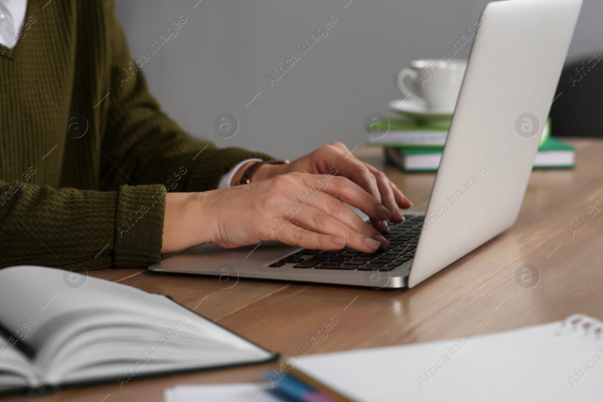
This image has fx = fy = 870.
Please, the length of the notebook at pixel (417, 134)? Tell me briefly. around 21.4 centimeters
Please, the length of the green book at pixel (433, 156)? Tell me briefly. around 21.7 centimeters
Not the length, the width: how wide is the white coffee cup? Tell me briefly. Maybe 7.8 centimeters.
